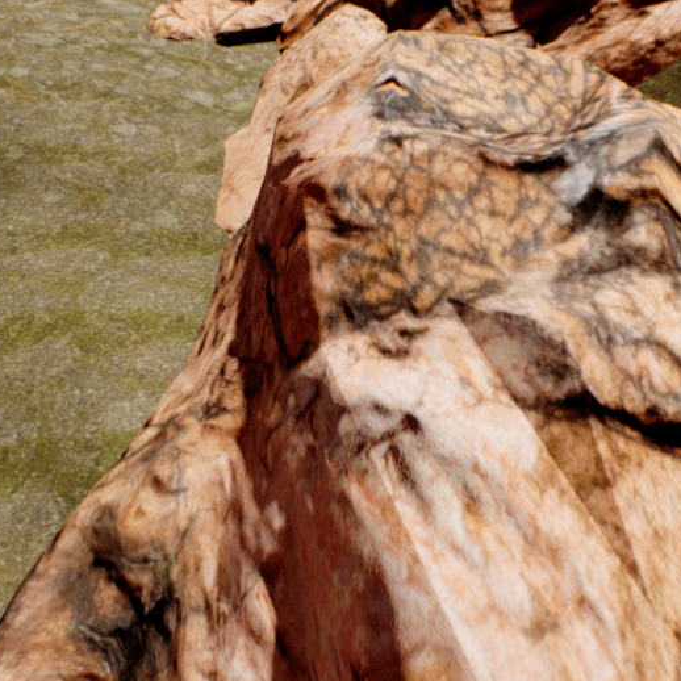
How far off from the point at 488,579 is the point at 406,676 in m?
0.83

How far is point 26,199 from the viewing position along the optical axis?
12.2 meters

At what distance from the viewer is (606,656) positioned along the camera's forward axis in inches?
97.8

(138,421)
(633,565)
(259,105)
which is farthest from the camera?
(259,105)

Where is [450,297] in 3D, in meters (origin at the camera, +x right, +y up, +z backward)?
(1.05, 0.42, -3.95)

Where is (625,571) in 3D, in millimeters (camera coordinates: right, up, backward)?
(1899, -1526, -2821)

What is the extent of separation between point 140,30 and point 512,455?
21.5 m

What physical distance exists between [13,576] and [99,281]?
20.8ft

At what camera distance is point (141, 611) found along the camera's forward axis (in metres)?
6.80

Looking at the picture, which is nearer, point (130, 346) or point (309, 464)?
point (309, 464)

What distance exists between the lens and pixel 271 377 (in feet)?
19.4

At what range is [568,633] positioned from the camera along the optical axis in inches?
98.7

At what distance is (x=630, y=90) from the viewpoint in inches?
206

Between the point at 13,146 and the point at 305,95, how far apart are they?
35.2ft

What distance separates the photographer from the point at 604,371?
315 centimetres

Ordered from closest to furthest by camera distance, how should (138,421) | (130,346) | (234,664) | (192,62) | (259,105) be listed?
(234,664), (138,421), (130,346), (259,105), (192,62)

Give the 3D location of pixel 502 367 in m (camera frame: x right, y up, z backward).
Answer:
(1.38, -0.22, -3.53)

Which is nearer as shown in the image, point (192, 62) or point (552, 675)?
point (552, 675)

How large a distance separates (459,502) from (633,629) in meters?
1.22

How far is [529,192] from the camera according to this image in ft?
12.8

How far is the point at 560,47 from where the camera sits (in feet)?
36.0

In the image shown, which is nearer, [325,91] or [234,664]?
[234,664]

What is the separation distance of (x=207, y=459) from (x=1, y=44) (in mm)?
18010
